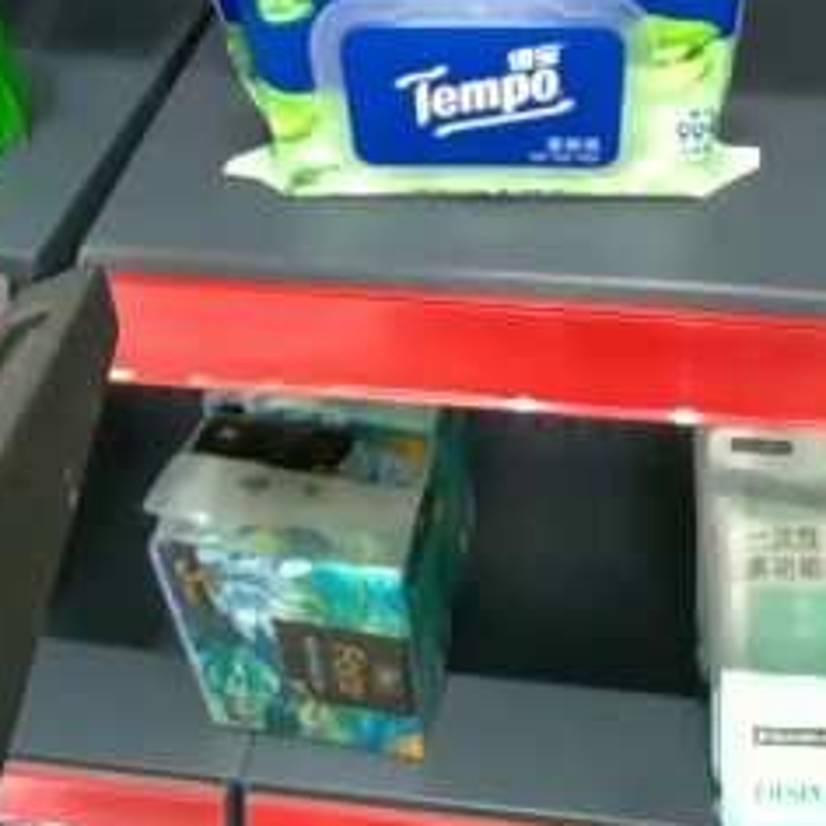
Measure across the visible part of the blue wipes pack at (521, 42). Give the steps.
True size ≈ 17.7 cm
Endpoints: (230, 45), (734, 41)
Size in pixels = √((734 − 230)² + (45 − 41)²) = 504 px
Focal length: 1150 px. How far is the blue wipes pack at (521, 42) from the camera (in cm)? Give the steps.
Depth = focal length × true size / size in pixels = 1150 × 17.7 / 504 = 40.4 cm
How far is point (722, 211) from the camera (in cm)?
43.0
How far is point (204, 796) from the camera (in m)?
0.710
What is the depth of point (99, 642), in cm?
79.7
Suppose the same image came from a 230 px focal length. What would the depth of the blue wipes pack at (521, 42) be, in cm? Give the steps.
Depth = focal length × true size / size in pixels = 230 × 17.7 / 504 = 8.1 cm
